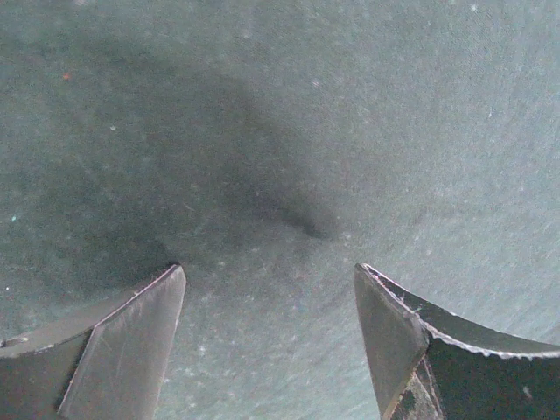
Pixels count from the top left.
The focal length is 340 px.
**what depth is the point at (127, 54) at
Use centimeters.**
~10 cm.

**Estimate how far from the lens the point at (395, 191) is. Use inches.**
~6 in.

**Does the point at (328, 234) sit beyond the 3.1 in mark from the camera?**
Yes.

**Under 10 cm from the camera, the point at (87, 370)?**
Yes.

